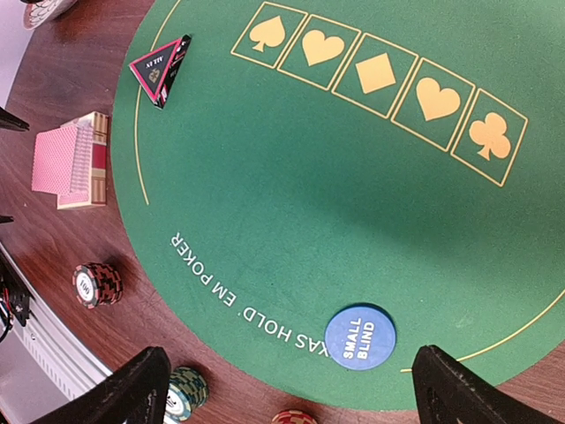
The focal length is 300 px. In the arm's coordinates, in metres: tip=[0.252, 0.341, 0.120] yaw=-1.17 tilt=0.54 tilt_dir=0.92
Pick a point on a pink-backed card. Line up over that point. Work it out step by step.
Pink-backed card: pixel (51, 177)
Spot straight below the gripper: (336, 298)
Gap right in the picture: about -0.265 m
Gap up in the picture: about 0.097 m
Picture right, in the arm's axes = (cos(yaw), sin(yaw)) = (cos(-1.17), sin(-1.17)) = (0.390, -0.921)
Picture up, in the arm's axes = (-sin(yaw), cos(yaw)) = (0.921, 0.390)
Move = gap right * picture right + gap up * picture up = -0.265 * (0.390, -0.921) + 0.097 * (0.921, 0.390) = (-0.014, 0.282) m
Goal = tip + move = (0.252, 0.341) + (-0.014, 0.282) = (0.238, 0.623) m
Distance to move = sqrt((-0.014)^2 + 0.282^2) = 0.282 m
Lined up already (within 0.02 m)? 0.282 >= 0.02, so no
